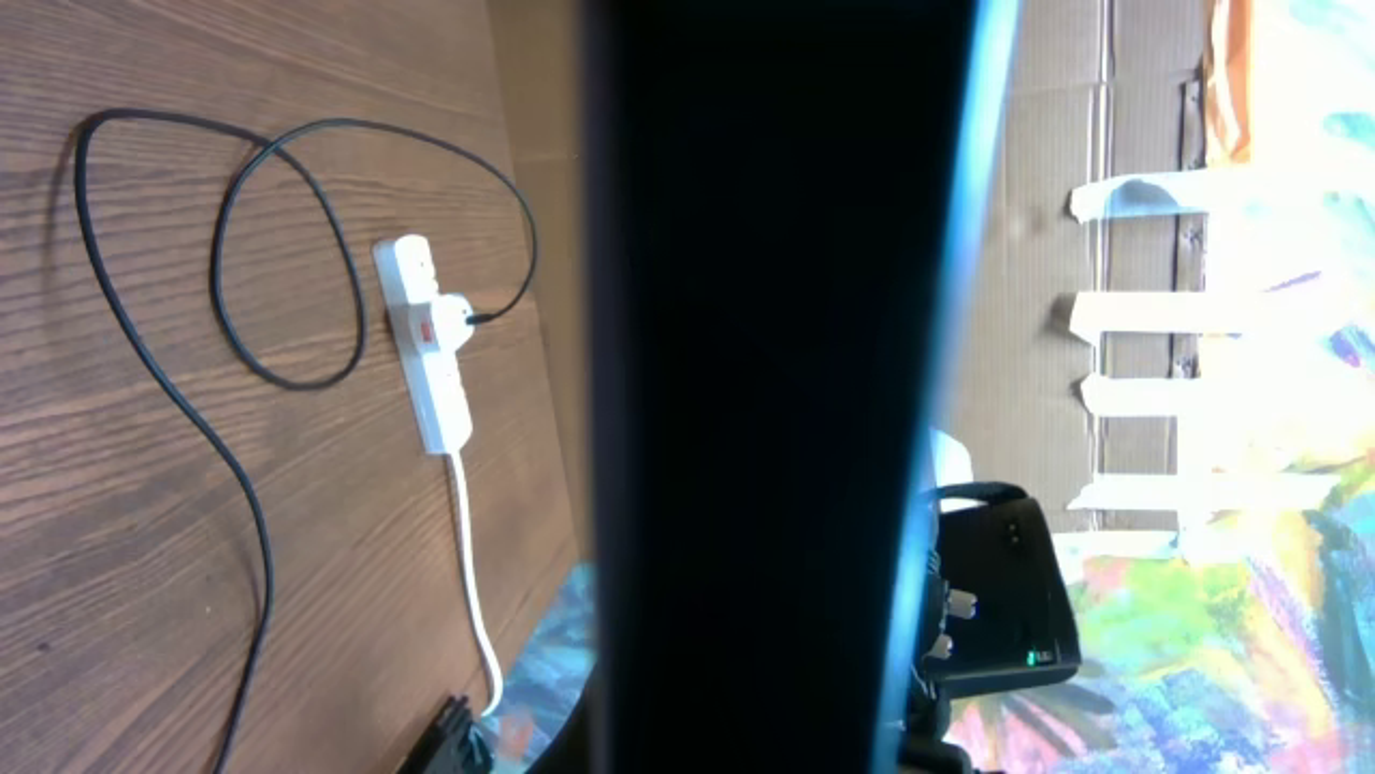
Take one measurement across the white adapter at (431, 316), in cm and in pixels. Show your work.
Physical size ~ 20.5 cm
Opposite edges: (410, 234), (463, 442)
Size in pixels = sqrt((463 - 410)**2 + (442 - 234)**2) = 215 px
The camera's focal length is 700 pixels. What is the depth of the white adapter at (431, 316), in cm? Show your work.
Distance = focal length * physical size / size in pixels = 700 * 20.5 / 215 = 66.7 cm
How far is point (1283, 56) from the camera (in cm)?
77.5
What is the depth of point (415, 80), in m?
0.71
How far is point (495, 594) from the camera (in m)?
0.78
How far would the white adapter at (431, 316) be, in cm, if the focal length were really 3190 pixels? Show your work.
Distance = focal length * physical size / size in pixels = 3190 * 20.5 / 215 = 304.2 cm
